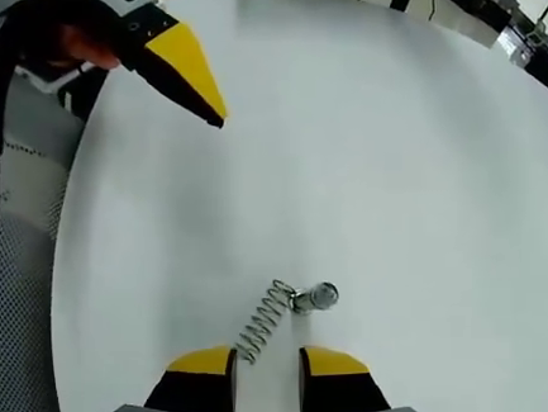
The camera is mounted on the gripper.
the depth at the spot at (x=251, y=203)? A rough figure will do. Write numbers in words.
Eighteen centimetres.
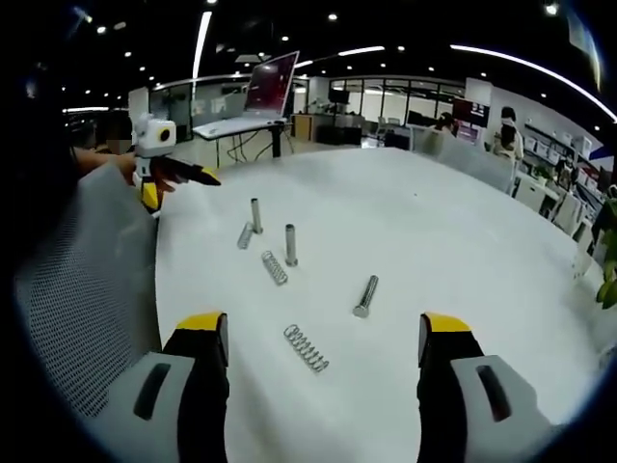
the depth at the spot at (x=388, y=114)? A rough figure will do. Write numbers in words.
Four hundred sixty centimetres.
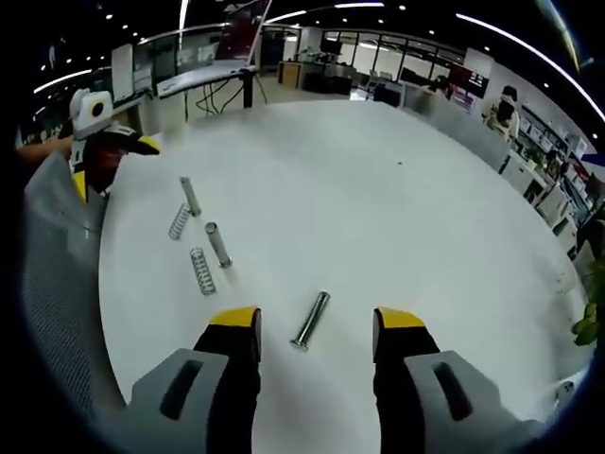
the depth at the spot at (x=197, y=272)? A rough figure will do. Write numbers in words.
Eighteen centimetres.
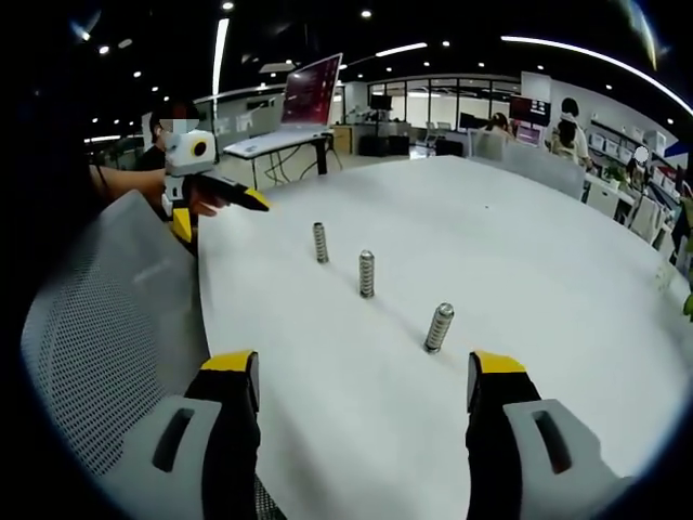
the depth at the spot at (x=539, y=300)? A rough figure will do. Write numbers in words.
Twenty-two centimetres.
